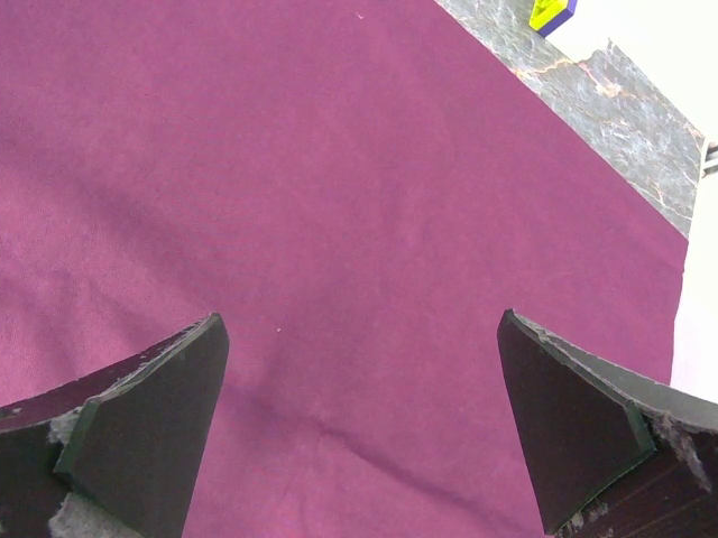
Which object, point (63, 474) or point (569, 498), has more distance to the camera?
=> point (569, 498)
Distance from camera to point (548, 50): does it exceed 200 mm? (yes/no)
=> yes
Along the viewing direction, how far away is point (276, 68) (millimetres)? No need to be exact.
=> 292
For my depth test, please say which of point (209, 479) and point (430, 164) is the farther object.
=> point (430, 164)
From the camera, how far is point (49, 302) (millimetres)? No need to be exact.
=> 220
How far would I have to move to get from point (209, 479) to point (548, 50) in a straight line (millimetres)? No need to be exact.
=> 408
